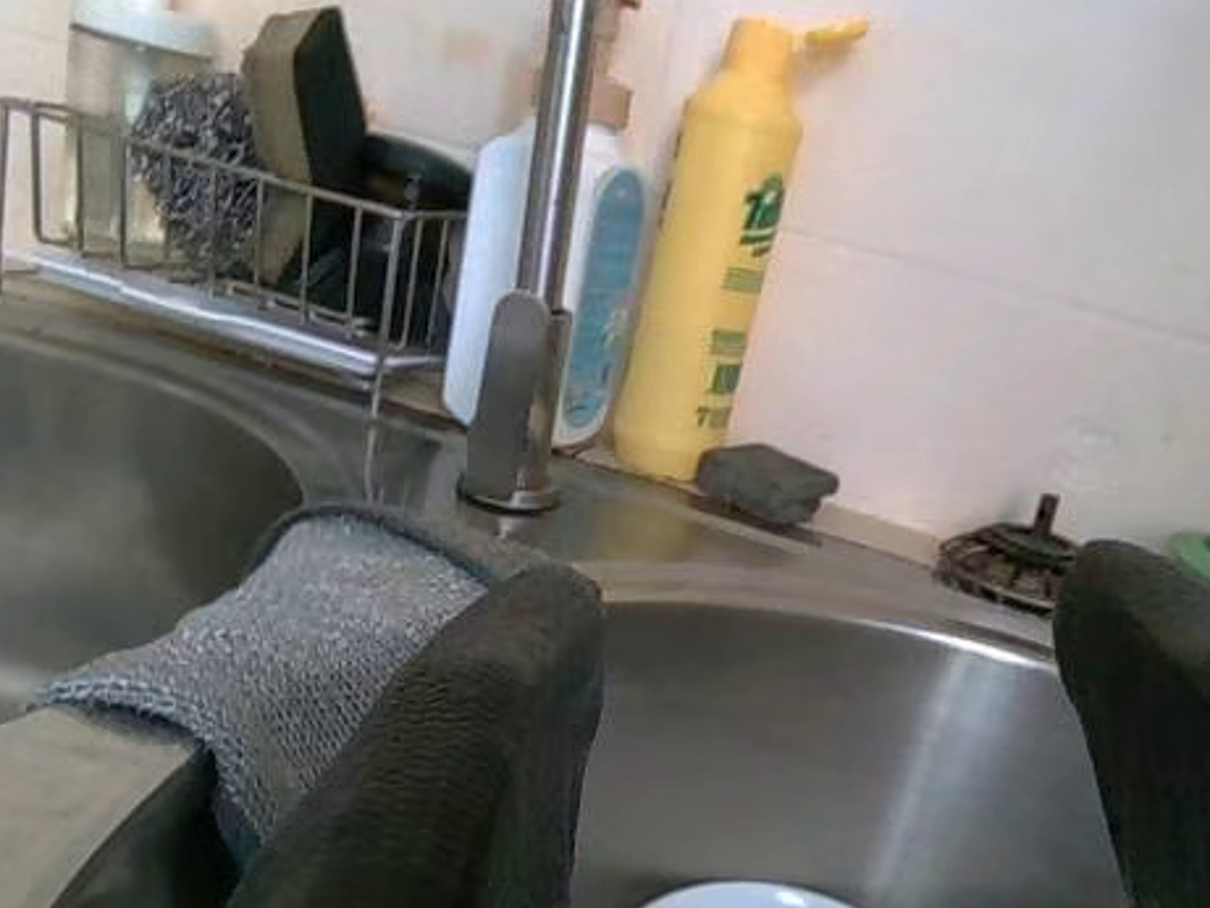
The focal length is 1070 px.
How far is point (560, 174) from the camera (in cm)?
37.8
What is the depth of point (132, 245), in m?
0.497
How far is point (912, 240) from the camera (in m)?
0.472
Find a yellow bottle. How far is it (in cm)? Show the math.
Location: (744, 129)
Endpoints: (655, 473), (768, 22)
Size in pixels = √((768 − 655)² + (473 − 22)²) = 465 px
Physical size ≈ 19.5 cm
Distance from the camera = focal length × physical size / size in pixels = 1070 × 19.5 / 465 = 44.9 cm
